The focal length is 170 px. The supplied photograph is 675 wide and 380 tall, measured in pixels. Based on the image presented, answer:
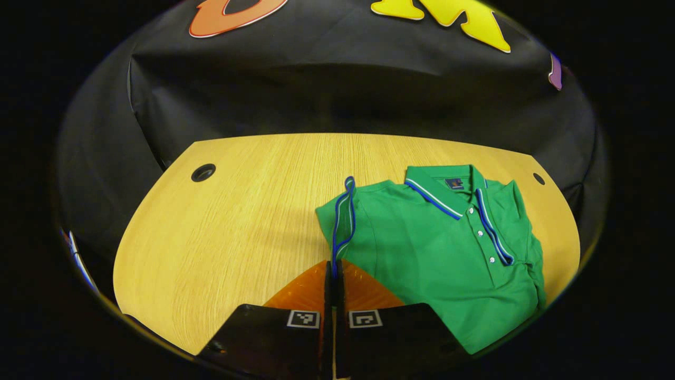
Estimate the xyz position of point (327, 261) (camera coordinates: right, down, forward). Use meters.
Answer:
(-0.008, 0.068, 0.134)

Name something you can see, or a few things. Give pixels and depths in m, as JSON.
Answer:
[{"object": "wooden table", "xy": [238, 211], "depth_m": 0.177}]

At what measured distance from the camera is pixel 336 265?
5.01 inches

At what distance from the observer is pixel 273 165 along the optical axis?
0.786 ft

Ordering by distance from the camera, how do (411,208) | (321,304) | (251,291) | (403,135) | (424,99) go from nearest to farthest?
(321,304) → (251,291) → (411,208) → (424,99) → (403,135)

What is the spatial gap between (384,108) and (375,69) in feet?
0.293

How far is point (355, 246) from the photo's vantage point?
161mm

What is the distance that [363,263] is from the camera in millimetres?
149

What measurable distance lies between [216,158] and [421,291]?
15.27 inches

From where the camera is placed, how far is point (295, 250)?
5.79 inches

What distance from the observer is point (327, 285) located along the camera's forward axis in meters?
0.099

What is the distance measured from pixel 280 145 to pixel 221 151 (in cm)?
13.1

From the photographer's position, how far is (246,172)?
0.228 meters

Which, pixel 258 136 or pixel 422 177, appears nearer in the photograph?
pixel 422 177

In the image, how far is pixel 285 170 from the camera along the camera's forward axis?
23.1 centimetres

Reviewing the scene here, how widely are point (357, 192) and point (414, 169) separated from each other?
94 mm

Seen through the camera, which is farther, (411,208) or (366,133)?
(366,133)

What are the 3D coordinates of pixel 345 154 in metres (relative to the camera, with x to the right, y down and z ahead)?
(0.014, -0.066, 0.256)
